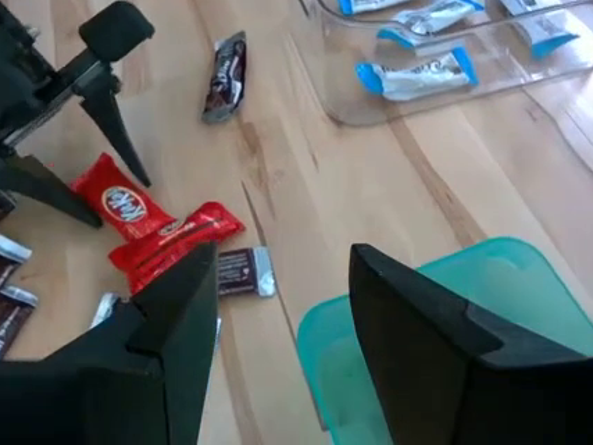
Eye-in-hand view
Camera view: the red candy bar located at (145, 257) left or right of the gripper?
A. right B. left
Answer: B. left
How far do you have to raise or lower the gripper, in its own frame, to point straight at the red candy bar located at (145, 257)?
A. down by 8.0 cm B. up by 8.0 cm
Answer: A. down by 8.0 cm
